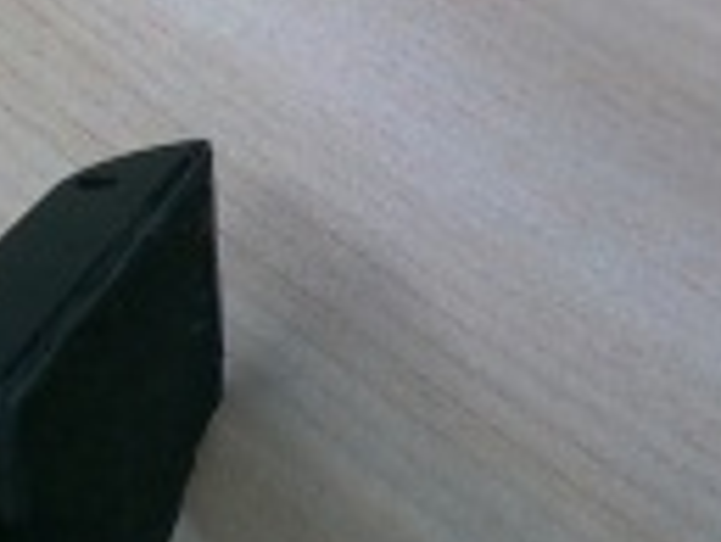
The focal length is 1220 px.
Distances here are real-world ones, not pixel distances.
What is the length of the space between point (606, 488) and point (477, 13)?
5.0 centimetres

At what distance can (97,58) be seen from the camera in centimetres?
12.8

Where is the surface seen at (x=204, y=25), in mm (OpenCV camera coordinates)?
(-16, -26, 128)

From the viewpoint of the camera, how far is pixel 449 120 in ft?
0.395

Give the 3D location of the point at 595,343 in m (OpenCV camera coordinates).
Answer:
(0.021, 0.006, 0.110)

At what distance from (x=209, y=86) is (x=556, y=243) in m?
0.039

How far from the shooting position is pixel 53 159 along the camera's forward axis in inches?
4.88

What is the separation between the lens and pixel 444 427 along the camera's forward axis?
109 millimetres

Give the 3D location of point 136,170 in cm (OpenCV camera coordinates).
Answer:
(-1.5, -0.7, 8.7)

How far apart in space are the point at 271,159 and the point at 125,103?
16 millimetres

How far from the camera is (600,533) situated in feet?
0.339

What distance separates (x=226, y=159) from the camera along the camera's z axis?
0.122 meters

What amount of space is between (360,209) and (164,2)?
3.3cm

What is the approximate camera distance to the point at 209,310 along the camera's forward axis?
3.71 inches

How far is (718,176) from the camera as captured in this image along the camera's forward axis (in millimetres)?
114

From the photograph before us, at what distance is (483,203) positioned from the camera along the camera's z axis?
11.6cm

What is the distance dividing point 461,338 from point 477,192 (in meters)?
0.015
